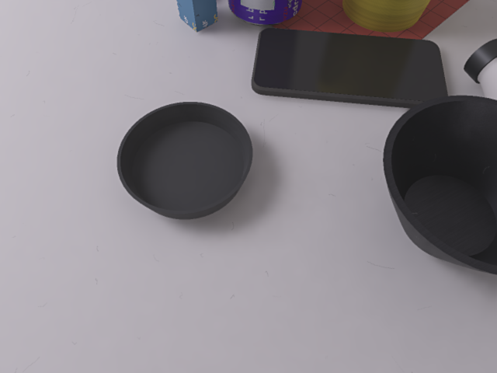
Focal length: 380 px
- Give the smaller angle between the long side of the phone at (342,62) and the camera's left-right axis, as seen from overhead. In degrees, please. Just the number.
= 7
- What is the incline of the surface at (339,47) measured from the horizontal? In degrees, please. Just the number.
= 0
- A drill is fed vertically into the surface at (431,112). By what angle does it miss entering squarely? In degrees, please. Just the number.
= 67
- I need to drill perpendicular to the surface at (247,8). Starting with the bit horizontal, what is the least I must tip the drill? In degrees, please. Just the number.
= 0
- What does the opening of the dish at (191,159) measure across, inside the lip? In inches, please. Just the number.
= 3.3
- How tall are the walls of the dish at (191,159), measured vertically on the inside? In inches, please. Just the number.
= 0.6
